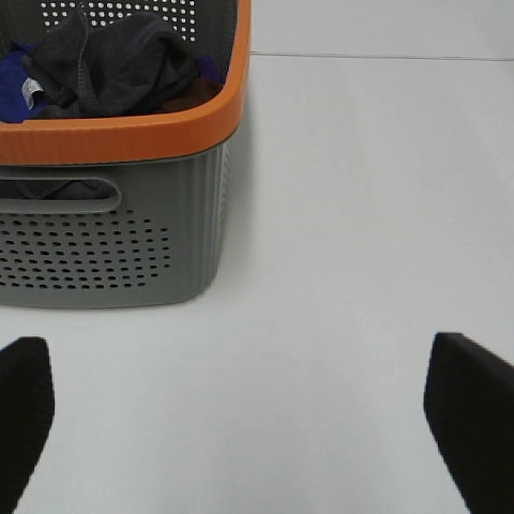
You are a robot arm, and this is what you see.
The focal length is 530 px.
fingertip-to-dark grey towel at (123,69) lateral offset - left by 96 millimeters
the dark grey towel at (123,69) forward distance from tips along the approach axis - 388 millimeters
the dark grey towel at (123,69) up/down from approach axis (gripper frame) - up by 42 millimeters
